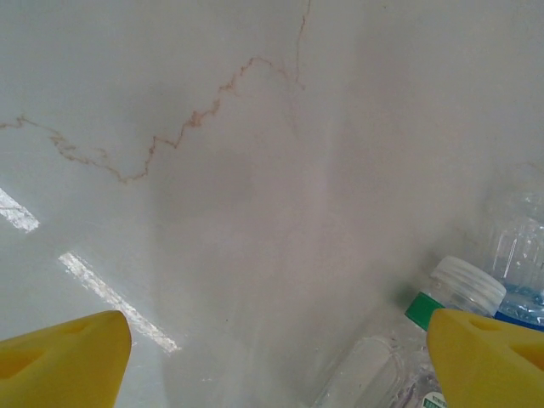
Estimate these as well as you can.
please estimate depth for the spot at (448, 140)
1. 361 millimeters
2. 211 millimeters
2
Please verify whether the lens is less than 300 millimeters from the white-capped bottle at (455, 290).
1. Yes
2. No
1
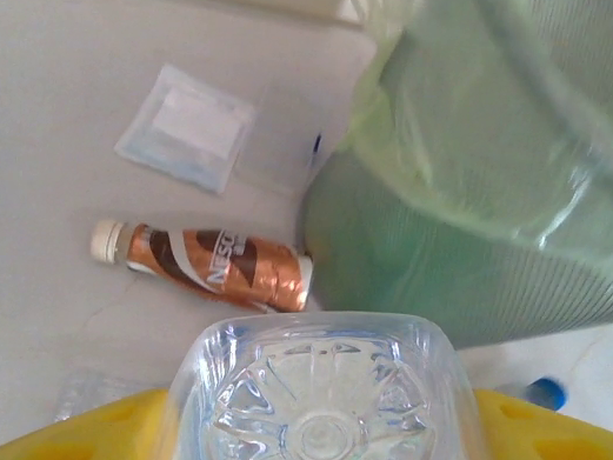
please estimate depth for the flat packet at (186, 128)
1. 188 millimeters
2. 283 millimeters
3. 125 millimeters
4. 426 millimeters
4
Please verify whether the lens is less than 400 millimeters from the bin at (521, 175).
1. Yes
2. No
1
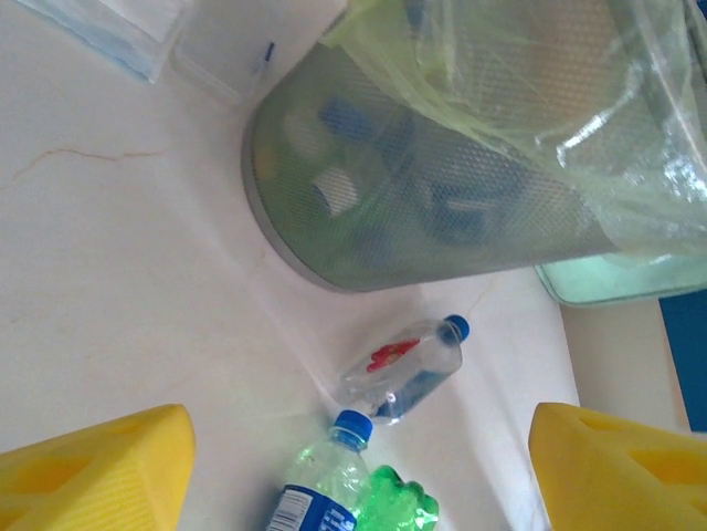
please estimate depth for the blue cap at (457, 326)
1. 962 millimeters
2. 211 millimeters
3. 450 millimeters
3
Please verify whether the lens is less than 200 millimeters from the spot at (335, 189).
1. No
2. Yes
1
